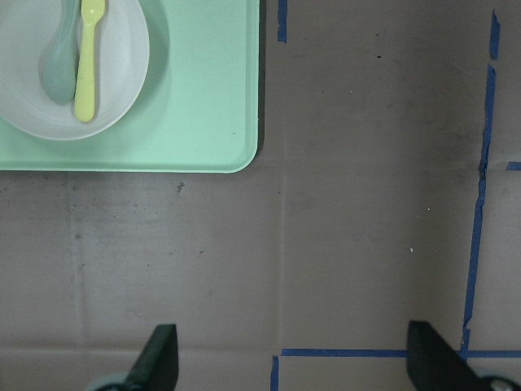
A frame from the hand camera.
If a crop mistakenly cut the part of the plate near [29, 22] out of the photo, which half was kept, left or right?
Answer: right
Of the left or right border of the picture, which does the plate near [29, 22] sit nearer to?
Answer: left
